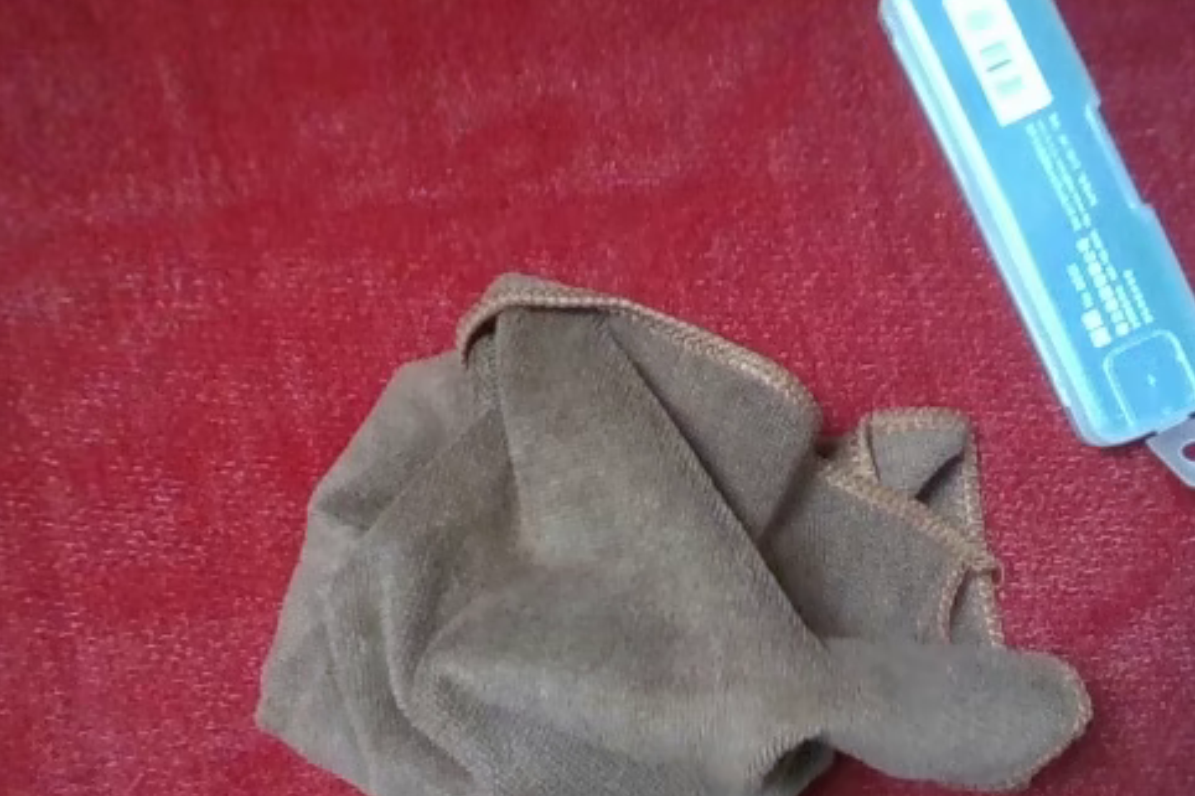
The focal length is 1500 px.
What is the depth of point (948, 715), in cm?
28.6
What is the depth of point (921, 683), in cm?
28.1
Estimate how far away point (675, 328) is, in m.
0.33
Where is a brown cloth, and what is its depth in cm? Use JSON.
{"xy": [621, 611], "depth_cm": 29.4}
